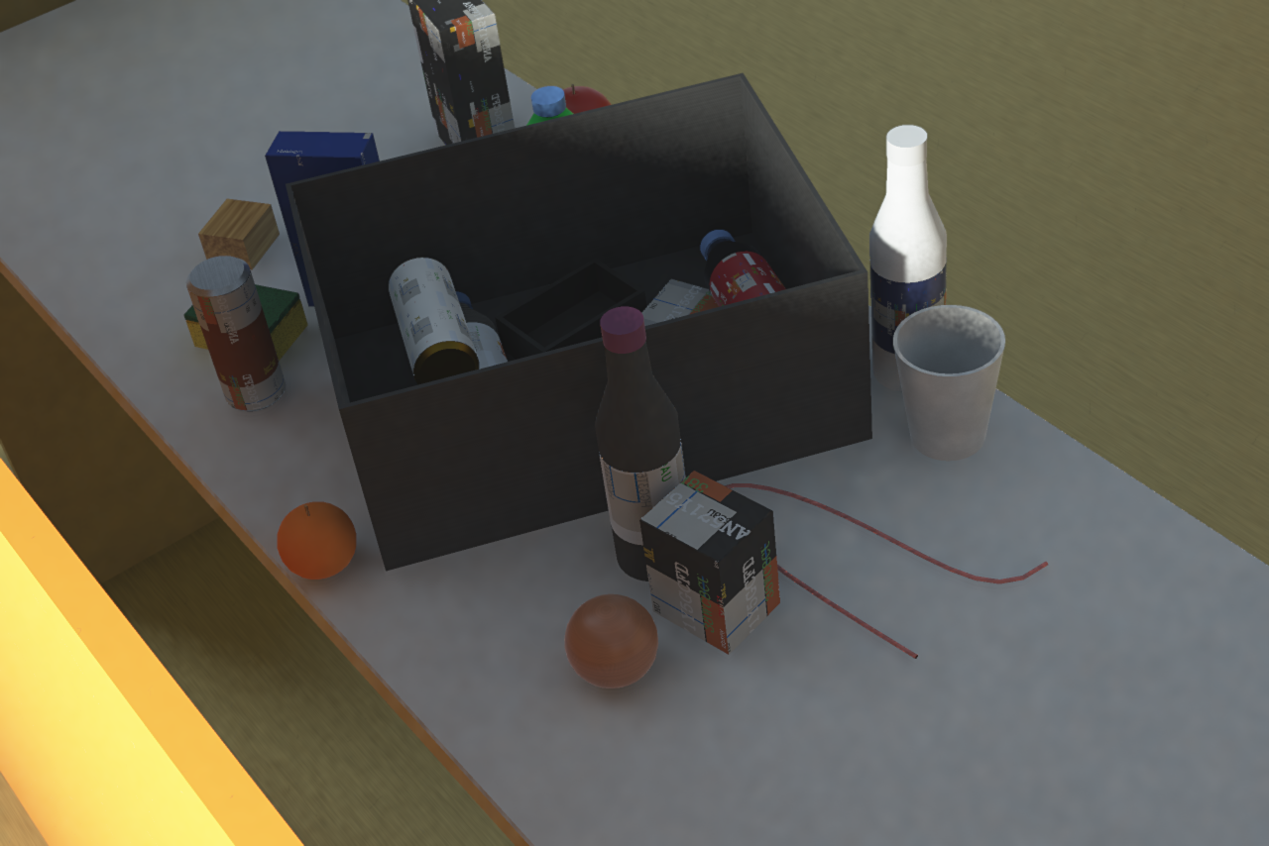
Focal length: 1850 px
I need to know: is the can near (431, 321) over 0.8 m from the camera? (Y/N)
Y

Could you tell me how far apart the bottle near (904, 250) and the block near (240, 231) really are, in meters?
0.65 m

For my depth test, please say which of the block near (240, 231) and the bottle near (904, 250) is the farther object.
the block

